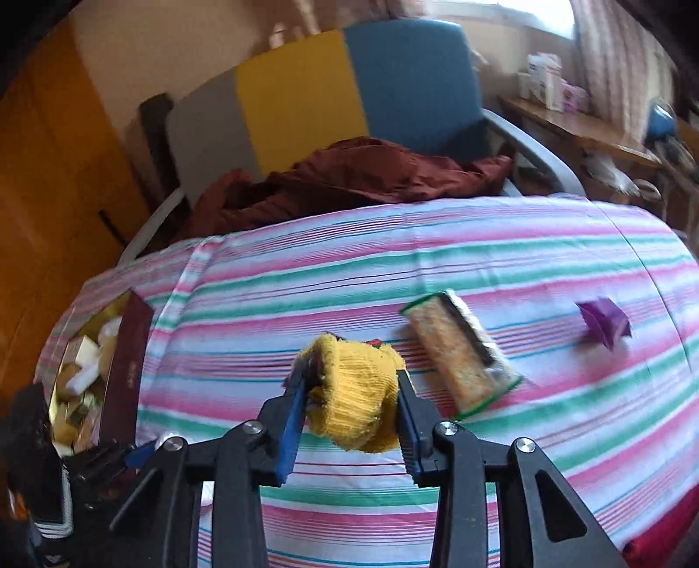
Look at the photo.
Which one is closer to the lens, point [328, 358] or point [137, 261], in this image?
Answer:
point [328, 358]
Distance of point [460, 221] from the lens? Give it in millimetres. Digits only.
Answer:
298
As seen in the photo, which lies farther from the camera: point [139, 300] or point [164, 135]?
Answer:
point [164, 135]
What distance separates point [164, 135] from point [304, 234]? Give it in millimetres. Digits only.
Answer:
1047
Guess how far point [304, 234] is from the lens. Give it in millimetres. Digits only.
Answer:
351
